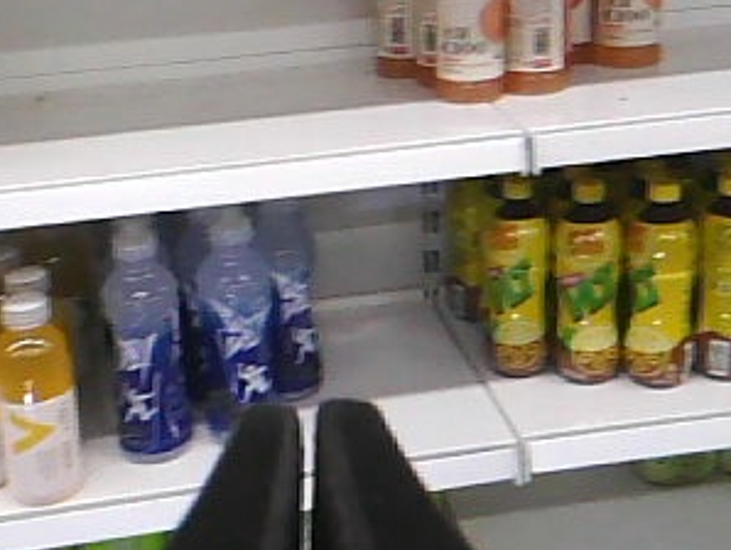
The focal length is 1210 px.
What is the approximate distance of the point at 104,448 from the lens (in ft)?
3.297

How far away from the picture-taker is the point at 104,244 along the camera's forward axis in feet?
3.339

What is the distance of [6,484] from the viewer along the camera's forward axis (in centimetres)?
95.7

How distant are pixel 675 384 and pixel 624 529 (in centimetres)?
28.5

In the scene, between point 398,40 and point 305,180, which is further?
point 398,40

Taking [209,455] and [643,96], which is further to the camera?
[643,96]

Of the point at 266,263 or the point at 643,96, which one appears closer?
the point at 266,263

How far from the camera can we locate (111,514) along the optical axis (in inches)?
37.14

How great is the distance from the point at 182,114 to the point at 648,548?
767mm

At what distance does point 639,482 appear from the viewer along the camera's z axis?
1525 millimetres

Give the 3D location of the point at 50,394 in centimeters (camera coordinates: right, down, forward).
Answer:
(-24.1, 9.1, 92.5)

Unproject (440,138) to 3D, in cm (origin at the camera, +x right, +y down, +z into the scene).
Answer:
(6.4, -11.8, 104.9)

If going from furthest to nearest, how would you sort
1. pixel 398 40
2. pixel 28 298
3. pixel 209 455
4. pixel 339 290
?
1. pixel 339 290
2. pixel 398 40
3. pixel 209 455
4. pixel 28 298

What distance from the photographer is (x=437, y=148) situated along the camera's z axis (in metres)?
1.036

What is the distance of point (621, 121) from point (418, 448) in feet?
1.168

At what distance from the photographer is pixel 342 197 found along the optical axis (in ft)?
4.514

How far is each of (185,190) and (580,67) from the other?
51.1cm

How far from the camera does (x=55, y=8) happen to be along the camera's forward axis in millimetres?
1098

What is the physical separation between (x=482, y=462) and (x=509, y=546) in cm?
31.0

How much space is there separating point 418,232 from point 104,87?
0.457m

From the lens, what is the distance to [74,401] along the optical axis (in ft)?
3.103

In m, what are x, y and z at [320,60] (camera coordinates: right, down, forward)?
(-0.049, -0.230, 1.286)

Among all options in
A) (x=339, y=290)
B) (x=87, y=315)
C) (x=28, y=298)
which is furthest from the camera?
(x=339, y=290)
